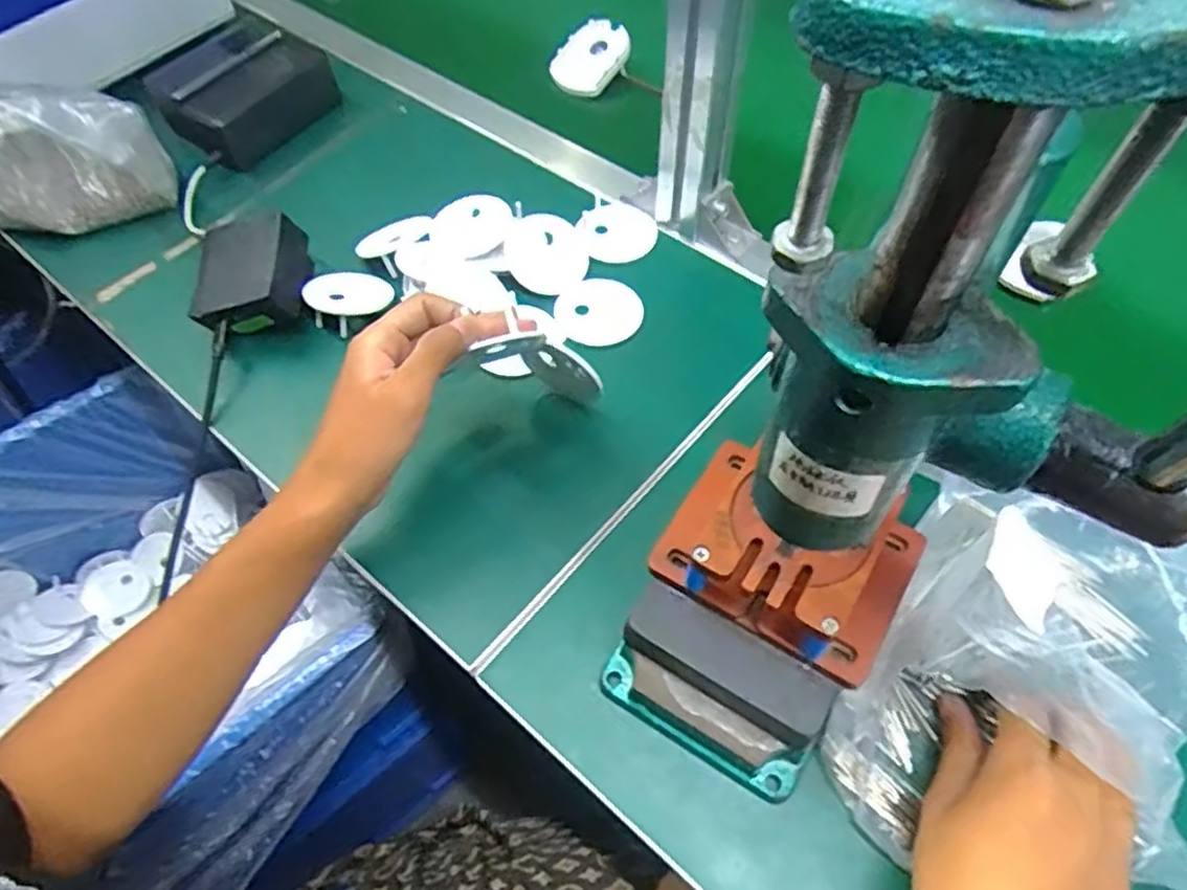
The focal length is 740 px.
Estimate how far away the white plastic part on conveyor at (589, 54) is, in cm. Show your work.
Opposite edges: (558, 88), (625, 27)
Actual size ≈ 8.5 cm
Size in the image = √((625 - 558)² + (88 - 27)²) = 91 px
Distance = focal length × actual size / size in the image = 740 × 8.5 / 91 = 69.1 cm
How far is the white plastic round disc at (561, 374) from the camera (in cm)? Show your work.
Opposite edges: (538, 348), (596, 400)
Actual size ≈ 5.0 cm
Size in the image = √((596 - 538)² + (400 - 348)²) = 78 px
Distance = focal length × actual size / size in the image = 740 × 5.0 / 78 = 47.4 cm
